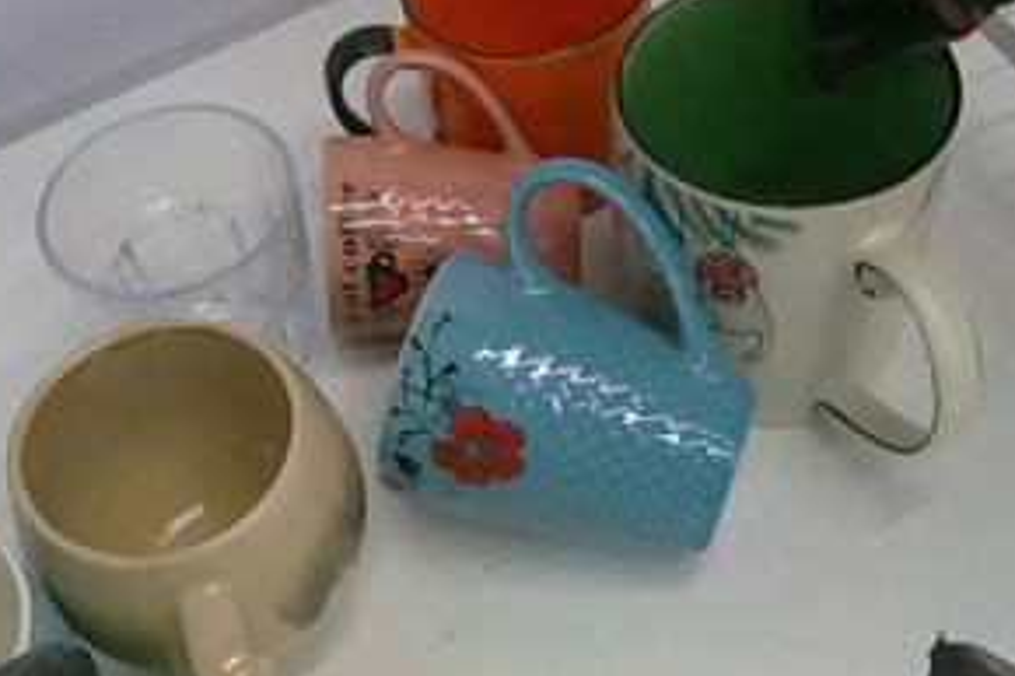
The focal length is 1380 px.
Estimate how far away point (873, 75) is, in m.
0.430
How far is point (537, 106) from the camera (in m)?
0.474
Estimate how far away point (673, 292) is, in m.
0.405
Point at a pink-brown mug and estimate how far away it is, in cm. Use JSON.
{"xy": [414, 201], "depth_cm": 45.7}
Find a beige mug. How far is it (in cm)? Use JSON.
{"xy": [187, 481], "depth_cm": 43.4}
